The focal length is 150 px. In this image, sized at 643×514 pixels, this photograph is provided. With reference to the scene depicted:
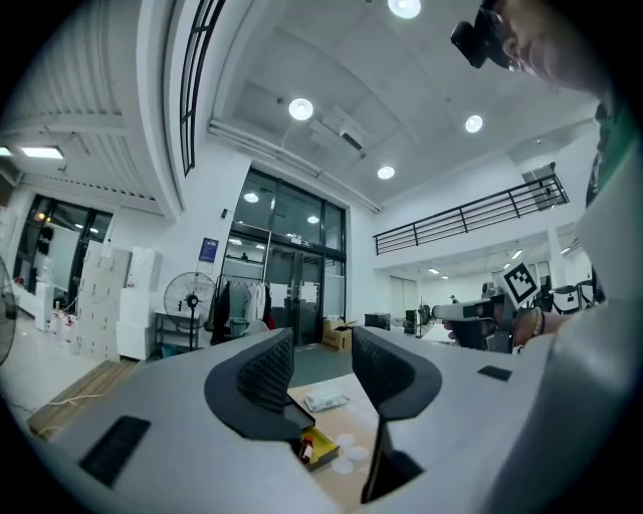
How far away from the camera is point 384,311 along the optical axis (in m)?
5.767

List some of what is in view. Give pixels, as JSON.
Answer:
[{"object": "yellow tray", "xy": [324, 452]}]

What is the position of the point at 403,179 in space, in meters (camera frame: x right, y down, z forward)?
(3.395, -3.116, 5.400)

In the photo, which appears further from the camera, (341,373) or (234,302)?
(234,302)

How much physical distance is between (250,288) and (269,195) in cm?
273.5

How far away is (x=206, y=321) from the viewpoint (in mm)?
2250

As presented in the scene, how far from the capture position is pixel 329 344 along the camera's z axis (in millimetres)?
3755

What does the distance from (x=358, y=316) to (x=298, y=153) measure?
5808mm

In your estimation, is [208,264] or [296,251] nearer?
[208,264]

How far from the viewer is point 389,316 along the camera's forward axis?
436.7 centimetres

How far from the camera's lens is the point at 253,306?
2.747 metres

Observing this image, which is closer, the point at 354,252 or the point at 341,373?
the point at 341,373

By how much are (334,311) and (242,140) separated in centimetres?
557.4

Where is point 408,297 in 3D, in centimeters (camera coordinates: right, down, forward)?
(479.3, 234.6, 745.3)

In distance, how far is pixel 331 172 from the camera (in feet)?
17.645

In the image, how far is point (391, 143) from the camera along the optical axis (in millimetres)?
4172

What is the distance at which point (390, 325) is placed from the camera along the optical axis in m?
4.315

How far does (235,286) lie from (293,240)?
1.970m
